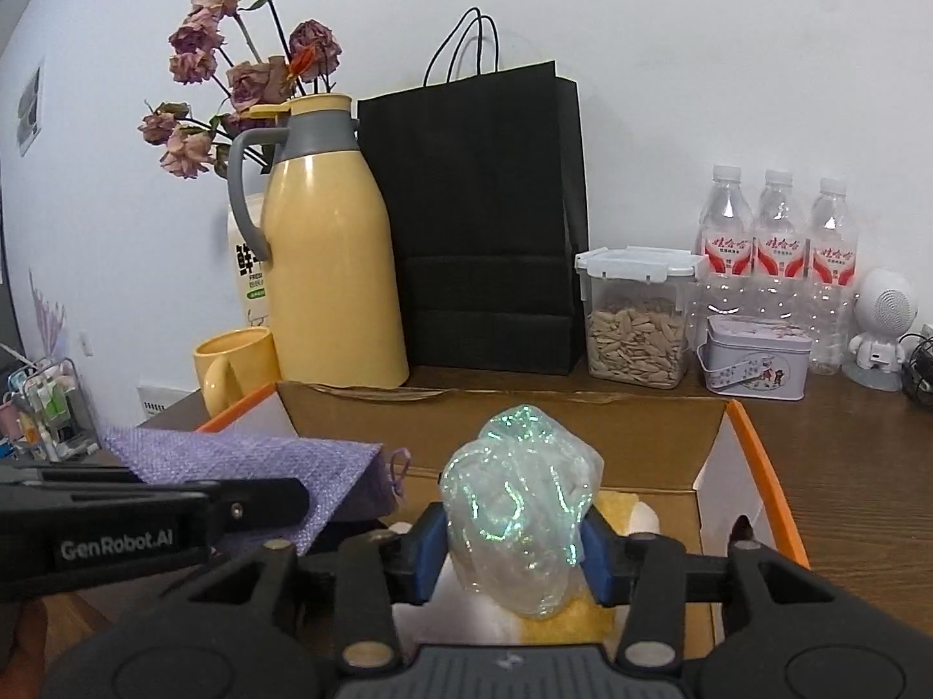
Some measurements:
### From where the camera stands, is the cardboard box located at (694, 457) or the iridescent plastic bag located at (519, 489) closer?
The iridescent plastic bag

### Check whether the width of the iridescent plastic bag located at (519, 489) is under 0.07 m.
Yes

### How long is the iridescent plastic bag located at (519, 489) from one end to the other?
Approximately 5.9 cm

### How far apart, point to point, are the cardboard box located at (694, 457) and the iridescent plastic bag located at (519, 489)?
Approximately 19.9 cm

